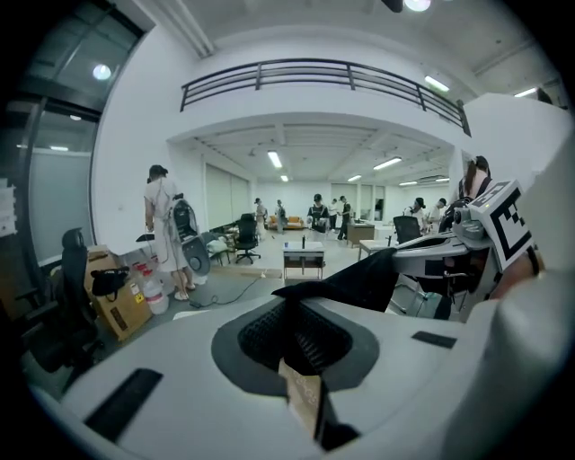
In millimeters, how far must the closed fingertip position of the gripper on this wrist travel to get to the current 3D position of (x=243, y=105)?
2411

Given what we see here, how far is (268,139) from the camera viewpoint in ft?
8.99

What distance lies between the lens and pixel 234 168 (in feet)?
13.92

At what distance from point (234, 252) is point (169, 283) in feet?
8.01

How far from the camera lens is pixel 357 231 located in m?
3.98

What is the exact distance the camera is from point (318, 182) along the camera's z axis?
17.384 feet

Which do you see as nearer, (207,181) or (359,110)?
(359,110)

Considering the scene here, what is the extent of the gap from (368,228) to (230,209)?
465.3cm

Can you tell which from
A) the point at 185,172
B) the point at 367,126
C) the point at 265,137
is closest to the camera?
the point at 367,126

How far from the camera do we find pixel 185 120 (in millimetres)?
1582

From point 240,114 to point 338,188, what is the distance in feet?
14.75

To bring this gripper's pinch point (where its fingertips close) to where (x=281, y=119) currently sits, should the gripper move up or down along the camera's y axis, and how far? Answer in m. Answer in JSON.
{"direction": "up", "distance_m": 1.670}

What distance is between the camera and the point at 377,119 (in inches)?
57.69

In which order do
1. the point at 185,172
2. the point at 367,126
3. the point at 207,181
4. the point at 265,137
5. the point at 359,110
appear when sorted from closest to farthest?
the point at 359,110
the point at 367,126
the point at 185,172
the point at 265,137
the point at 207,181

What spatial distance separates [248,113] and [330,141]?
80.23 inches

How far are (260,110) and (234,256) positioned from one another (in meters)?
3.27

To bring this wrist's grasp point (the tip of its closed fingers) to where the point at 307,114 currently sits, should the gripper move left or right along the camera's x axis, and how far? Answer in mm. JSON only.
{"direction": "right", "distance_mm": 244}

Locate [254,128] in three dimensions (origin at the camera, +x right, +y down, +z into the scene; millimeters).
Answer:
(-677, -1913, 2253)

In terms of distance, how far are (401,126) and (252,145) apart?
122.96 inches

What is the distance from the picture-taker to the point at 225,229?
423.4cm

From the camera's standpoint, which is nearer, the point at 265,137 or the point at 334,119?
the point at 334,119

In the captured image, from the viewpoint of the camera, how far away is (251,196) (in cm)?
559.8

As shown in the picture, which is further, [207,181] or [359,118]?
[207,181]

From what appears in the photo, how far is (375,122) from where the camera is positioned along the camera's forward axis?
1556mm

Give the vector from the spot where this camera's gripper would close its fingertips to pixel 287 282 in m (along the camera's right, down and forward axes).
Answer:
(-0.033, 0.741, 1.767)

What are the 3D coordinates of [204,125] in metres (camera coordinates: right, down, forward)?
(-1.319, -1.585, 1.604)

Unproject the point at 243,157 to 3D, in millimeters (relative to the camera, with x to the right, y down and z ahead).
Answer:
(-1385, -2120, 3742)
